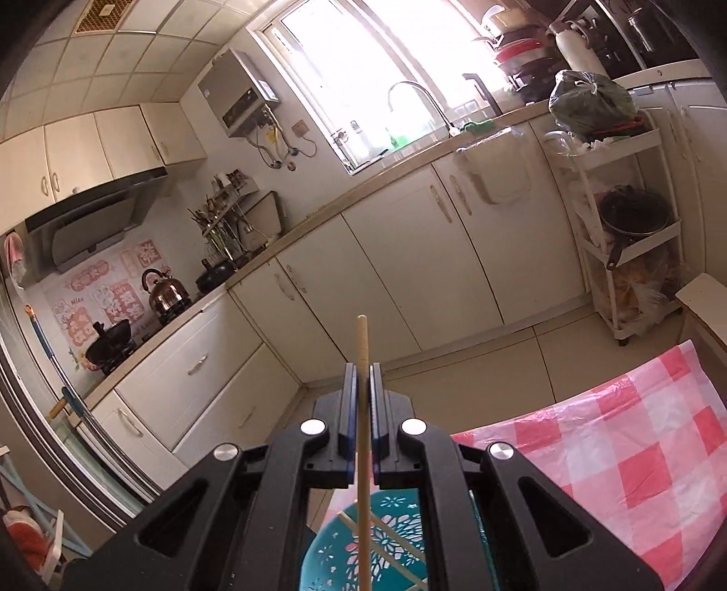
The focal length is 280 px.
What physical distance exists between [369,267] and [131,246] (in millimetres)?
1581

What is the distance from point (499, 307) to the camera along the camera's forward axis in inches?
38.63

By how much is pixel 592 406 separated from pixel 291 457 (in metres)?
0.344

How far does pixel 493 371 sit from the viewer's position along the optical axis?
95.2 cm

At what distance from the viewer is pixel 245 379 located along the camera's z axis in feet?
4.111

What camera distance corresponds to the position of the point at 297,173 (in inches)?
58.69

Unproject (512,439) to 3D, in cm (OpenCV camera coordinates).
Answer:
(18.1, 16.3, 27.7)

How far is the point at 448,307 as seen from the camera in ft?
3.438

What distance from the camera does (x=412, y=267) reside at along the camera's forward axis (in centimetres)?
101.3

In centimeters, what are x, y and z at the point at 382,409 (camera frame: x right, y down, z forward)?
(0.7, 3.6, 9.1)

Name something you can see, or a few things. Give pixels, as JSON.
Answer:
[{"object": "teal holder", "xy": [386, 537]}]

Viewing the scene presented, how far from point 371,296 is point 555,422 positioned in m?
0.910

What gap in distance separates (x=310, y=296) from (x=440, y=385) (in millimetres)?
669

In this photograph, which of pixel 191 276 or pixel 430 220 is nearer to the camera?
pixel 430 220

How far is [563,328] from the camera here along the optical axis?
87.6 cm

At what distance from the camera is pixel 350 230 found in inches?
39.83

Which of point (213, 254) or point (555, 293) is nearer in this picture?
point (555, 293)

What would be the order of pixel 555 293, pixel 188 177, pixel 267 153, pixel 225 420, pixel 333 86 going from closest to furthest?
pixel 555 293, pixel 225 420, pixel 333 86, pixel 267 153, pixel 188 177
